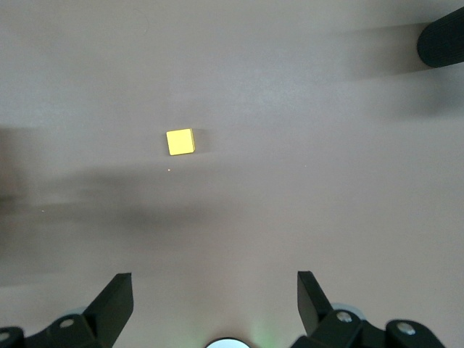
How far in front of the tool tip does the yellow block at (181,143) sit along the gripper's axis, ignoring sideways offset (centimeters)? Around 43.0 centimeters to go.
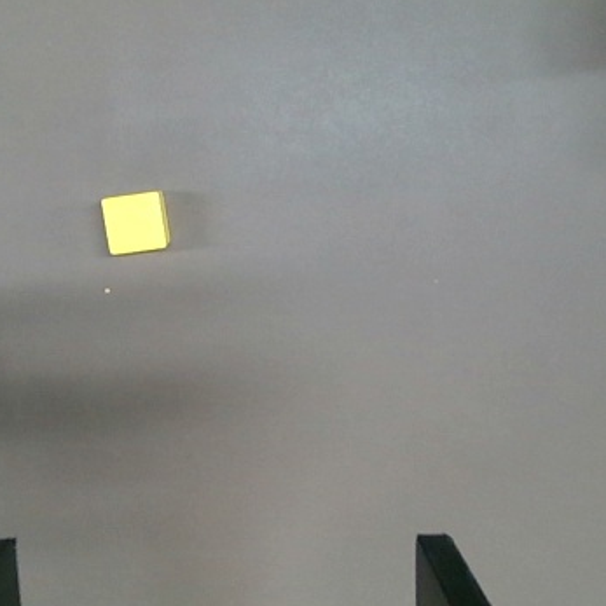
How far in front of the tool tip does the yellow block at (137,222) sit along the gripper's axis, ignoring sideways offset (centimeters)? Around 42.9 centimeters to go.
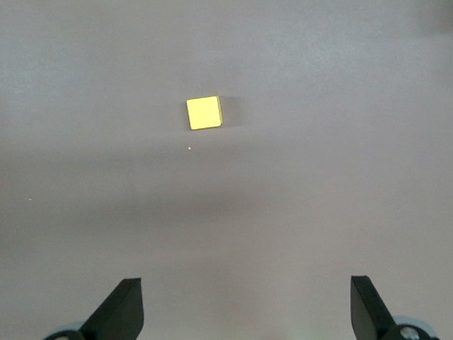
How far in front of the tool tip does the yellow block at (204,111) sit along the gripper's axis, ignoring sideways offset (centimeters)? Around 43.0 centimeters to go.
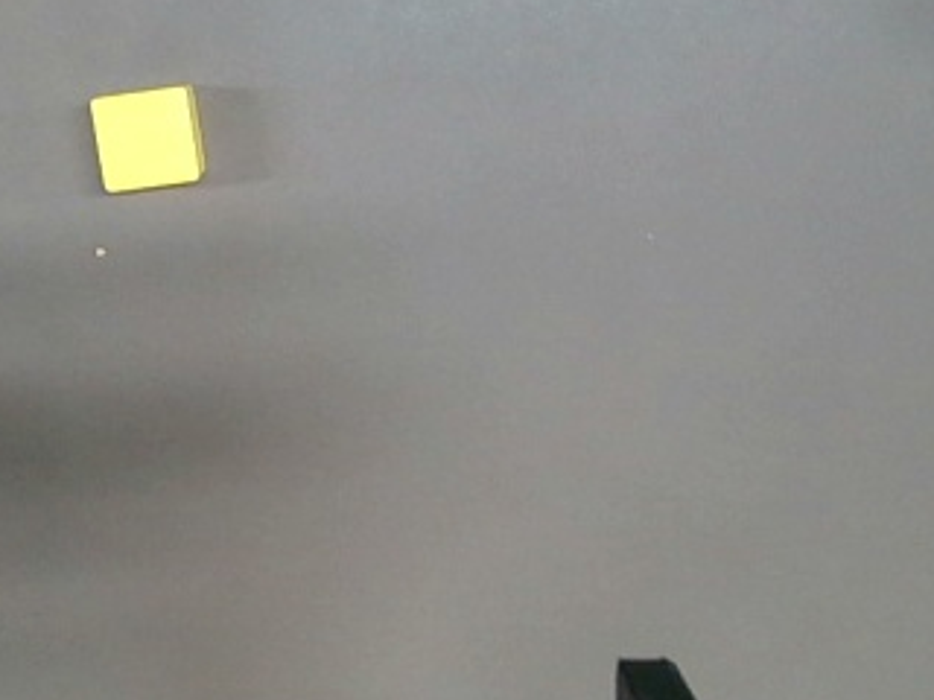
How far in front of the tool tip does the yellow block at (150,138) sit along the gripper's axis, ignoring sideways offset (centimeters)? Around 42.9 centimeters to go.
